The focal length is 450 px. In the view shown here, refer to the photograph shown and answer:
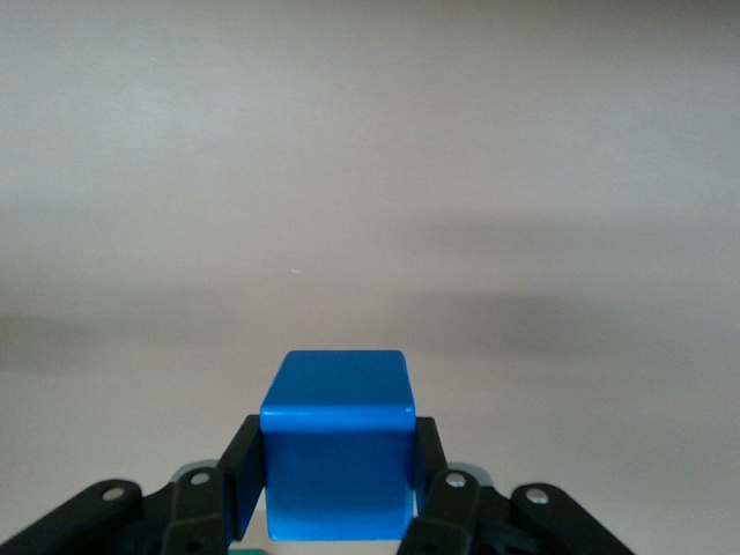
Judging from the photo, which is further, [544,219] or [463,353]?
[463,353]

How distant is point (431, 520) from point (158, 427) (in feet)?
1.47

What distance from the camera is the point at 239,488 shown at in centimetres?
12.3

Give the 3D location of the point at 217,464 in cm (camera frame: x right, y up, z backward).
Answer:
(-4.3, -5.2, -12.5)

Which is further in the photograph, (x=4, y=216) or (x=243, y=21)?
(x=4, y=216)

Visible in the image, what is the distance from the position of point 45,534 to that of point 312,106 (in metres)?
0.35

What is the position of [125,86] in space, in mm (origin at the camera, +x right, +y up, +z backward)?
(-210, 164, -376)

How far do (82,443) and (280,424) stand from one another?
17.55 inches

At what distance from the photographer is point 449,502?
0.11 m

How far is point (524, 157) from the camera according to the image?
15.56 inches

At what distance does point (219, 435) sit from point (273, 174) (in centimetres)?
27.4

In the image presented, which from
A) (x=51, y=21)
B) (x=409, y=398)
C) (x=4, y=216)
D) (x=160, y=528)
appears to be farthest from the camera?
(x=4, y=216)

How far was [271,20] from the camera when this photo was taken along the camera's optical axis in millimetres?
365

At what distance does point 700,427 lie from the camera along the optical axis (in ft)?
1.54

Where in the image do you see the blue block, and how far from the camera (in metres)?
[337, 446], 0.140 metres

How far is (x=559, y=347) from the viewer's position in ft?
1.45

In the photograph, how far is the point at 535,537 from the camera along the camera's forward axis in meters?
0.10

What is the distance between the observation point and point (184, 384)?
44.8cm
